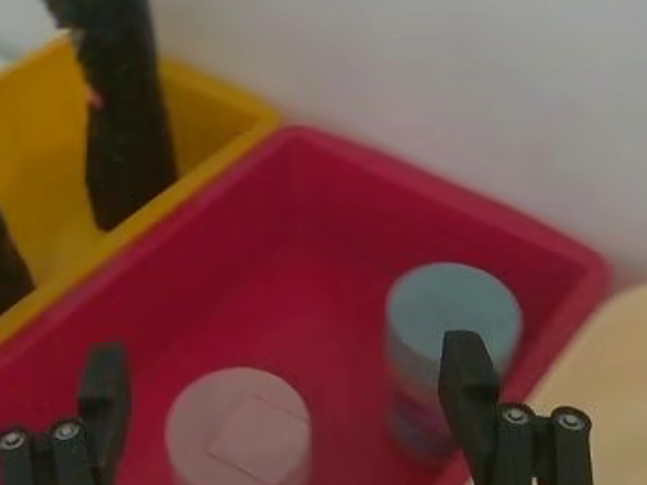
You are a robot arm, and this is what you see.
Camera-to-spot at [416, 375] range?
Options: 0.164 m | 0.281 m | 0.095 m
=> 0.281 m
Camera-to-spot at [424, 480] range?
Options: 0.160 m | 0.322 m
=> 0.322 m
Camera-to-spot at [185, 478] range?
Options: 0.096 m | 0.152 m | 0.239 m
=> 0.239 m
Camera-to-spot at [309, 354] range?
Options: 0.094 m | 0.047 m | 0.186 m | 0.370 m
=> 0.370 m
